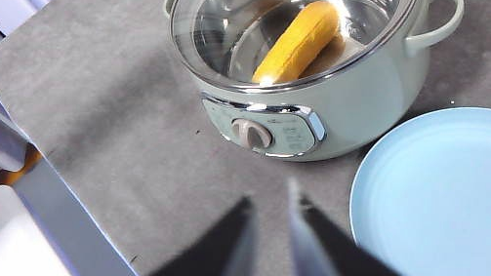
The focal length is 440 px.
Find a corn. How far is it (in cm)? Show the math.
Location: (313, 26)
Edge pixels: (282, 35), (313, 59)
Span in pixels = sqrt((313 - 282)**2 + (59 - 35)**2) = 39 px
True span ~ 4.0 cm
Depth = focal length * true span / span in pixels = 440 * 4.0 / 39 = 45.1 cm
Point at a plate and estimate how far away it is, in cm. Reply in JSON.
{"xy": [466, 193], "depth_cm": 39.6}
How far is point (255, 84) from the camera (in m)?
0.368
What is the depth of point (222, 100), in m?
0.391
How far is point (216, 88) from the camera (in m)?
0.386
